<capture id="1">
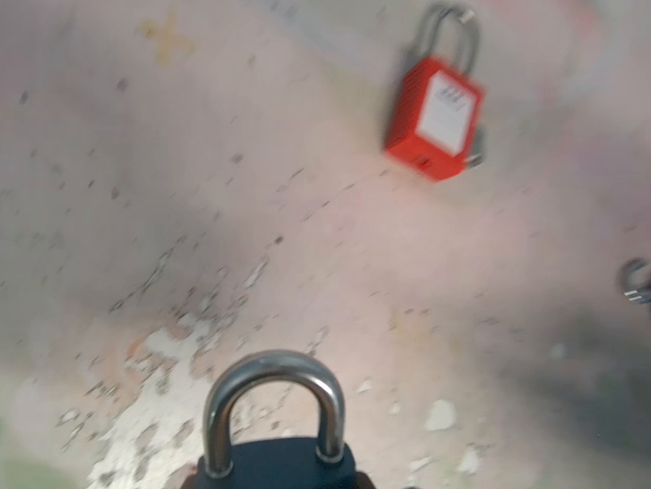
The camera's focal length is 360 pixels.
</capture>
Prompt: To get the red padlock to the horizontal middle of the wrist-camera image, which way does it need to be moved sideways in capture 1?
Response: left

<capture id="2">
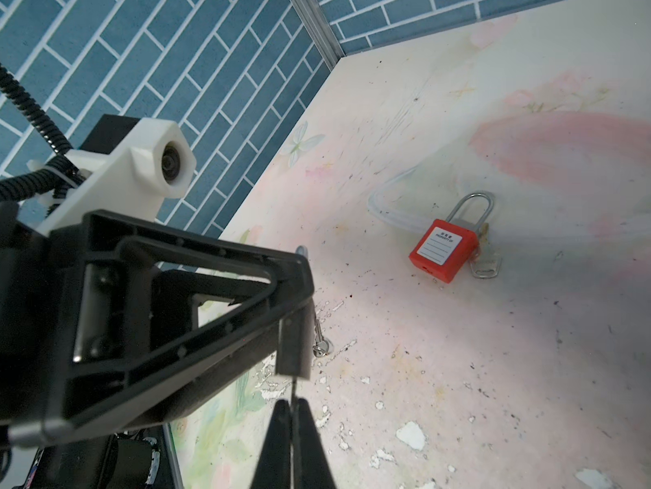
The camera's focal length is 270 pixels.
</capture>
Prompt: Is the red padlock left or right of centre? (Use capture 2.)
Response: right

